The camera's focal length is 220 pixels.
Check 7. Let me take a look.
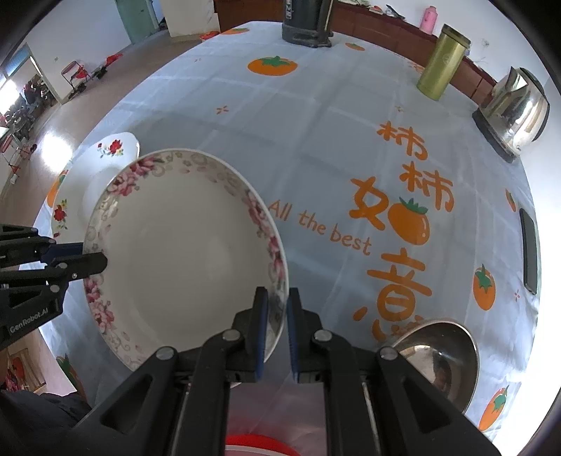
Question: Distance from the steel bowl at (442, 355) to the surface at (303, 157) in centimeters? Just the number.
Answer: 23.7

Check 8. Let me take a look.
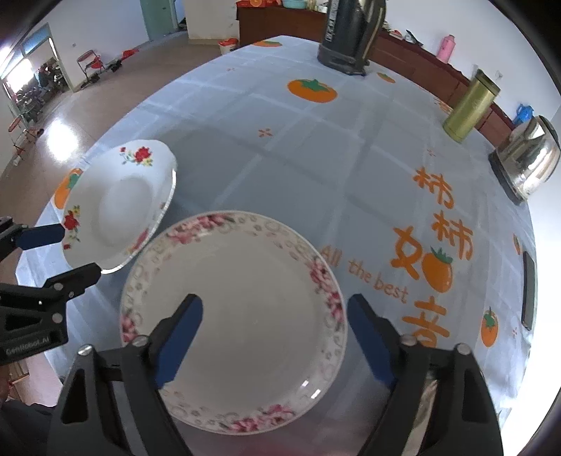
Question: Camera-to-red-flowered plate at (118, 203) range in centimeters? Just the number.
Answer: 21.0

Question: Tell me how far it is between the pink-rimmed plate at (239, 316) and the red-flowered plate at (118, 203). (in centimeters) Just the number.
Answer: 19.7

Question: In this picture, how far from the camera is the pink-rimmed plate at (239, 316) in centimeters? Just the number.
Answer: 17.1

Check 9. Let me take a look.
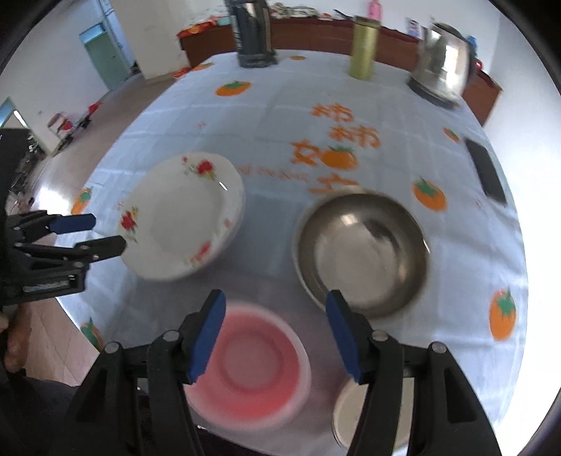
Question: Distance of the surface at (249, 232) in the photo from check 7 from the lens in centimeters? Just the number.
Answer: 13.8

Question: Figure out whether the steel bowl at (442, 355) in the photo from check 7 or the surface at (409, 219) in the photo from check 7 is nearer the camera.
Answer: steel bowl at (442, 355) in the photo from check 7

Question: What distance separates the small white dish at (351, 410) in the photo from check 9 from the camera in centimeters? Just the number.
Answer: 15.8

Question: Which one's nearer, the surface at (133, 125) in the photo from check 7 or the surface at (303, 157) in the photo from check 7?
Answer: surface at (303, 157) in the photo from check 7

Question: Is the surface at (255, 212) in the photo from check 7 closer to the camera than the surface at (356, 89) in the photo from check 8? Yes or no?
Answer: Yes

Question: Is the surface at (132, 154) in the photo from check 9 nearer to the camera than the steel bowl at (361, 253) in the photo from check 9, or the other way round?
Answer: steel bowl at (361, 253) in the photo from check 9

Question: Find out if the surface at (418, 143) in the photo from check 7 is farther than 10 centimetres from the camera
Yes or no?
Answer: Yes

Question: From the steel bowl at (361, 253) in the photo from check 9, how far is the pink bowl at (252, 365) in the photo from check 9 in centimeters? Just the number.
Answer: 15.9

